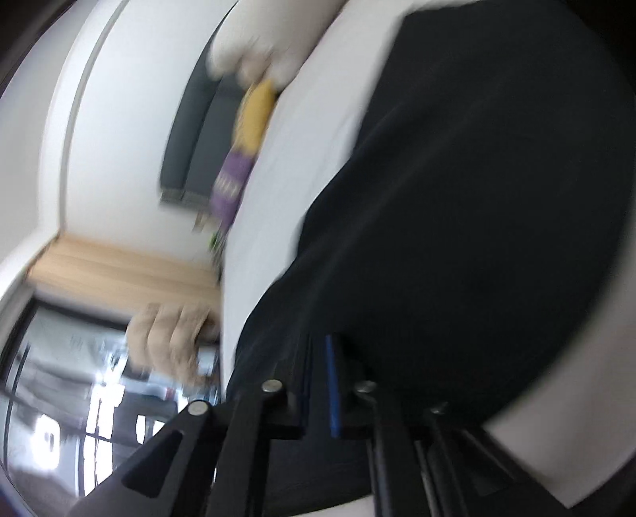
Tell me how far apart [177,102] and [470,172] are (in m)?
2.275

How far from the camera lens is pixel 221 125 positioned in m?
1.589

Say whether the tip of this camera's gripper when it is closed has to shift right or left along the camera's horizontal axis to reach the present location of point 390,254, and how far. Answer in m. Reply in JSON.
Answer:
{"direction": "right", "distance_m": 0.040}

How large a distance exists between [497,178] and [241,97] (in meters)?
2.115

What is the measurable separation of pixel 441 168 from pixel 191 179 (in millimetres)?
2146

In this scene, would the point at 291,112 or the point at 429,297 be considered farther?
the point at 291,112

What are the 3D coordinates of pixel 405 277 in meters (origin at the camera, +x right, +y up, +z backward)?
(0.048, 0.000, -0.131)

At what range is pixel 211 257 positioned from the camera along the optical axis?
2257 millimetres

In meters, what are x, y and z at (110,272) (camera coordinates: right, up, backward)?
(-1.794, 0.038, -1.521)

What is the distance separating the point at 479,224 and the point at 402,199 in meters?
0.050

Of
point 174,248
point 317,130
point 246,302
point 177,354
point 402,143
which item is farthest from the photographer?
point 174,248

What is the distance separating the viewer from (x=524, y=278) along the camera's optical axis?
7.9cm

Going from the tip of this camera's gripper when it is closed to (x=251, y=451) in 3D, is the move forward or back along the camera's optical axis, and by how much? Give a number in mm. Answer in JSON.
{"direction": "back", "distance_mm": 77}

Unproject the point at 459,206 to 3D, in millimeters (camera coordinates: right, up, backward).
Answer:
(72, 36, -107)

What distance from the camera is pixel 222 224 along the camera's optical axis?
1.232 m

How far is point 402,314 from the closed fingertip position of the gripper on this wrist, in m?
0.047

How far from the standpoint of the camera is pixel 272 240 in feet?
1.398

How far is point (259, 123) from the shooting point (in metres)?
1.022

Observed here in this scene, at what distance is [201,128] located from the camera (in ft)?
5.084

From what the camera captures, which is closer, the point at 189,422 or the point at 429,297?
the point at 189,422

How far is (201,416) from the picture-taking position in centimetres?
6.7

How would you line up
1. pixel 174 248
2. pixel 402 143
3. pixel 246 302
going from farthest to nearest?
pixel 174 248, pixel 246 302, pixel 402 143

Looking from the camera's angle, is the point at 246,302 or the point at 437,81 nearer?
the point at 437,81

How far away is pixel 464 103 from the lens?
0.104 meters

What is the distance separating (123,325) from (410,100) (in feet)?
7.463

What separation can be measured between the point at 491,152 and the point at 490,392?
0.393ft

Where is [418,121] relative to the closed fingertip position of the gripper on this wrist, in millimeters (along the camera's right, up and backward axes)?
(65, 141, -1)
